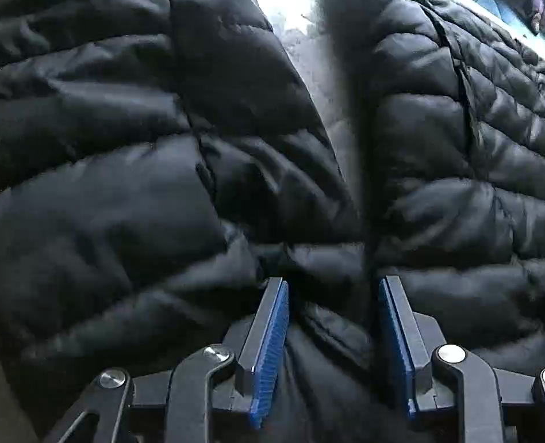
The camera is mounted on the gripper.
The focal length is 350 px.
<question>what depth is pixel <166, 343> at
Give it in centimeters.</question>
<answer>Around 10.4 cm.</answer>
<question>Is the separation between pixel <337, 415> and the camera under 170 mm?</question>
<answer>yes</answer>
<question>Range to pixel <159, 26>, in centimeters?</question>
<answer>Somewhere near 12.8 cm.</answer>
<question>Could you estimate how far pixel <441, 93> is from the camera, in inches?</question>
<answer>It's about 7.4 in away.</answer>
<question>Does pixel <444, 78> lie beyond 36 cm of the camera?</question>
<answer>no</answer>
